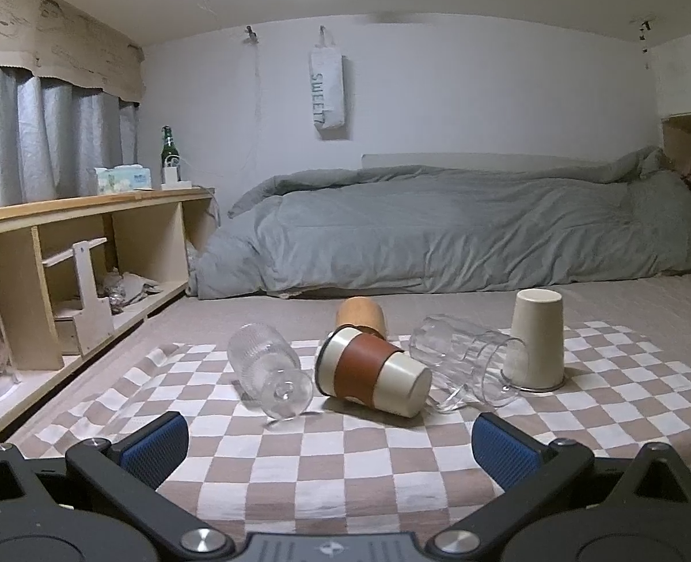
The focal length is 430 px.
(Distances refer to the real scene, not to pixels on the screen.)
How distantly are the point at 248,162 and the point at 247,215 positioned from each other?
0.377m

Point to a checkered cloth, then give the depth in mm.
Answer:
(331,466), 344 mm

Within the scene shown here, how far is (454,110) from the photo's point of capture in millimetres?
1500

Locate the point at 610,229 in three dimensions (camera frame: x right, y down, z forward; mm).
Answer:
(887, -189, 1239)

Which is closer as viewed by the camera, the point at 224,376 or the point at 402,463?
the point at 402,463

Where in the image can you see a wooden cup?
[360,317]

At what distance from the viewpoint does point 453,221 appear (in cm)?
125.6

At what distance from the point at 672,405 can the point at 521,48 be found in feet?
5.085

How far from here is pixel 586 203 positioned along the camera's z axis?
4.341ft

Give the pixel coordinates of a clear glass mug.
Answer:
(467, 370)

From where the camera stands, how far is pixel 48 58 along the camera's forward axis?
872 mm

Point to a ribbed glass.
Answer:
(268,370)

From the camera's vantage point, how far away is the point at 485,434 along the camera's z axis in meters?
0.128

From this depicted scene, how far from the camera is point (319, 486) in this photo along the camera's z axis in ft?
1.043

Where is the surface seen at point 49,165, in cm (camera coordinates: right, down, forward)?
(-80.8, -33.8, 94.8)

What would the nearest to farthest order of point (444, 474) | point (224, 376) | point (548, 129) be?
point (444, 474) < point (224, 376) < point (548, 129)

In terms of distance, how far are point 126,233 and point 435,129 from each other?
1.142 metres

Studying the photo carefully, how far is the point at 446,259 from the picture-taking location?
119.8cm

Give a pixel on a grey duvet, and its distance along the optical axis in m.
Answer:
[447,235], 1.223 m

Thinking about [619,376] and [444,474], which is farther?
[619,376]

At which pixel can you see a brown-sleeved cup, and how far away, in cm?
(372,373), 41.3 cm

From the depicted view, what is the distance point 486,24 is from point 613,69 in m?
0.608

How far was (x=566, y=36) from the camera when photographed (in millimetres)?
1410
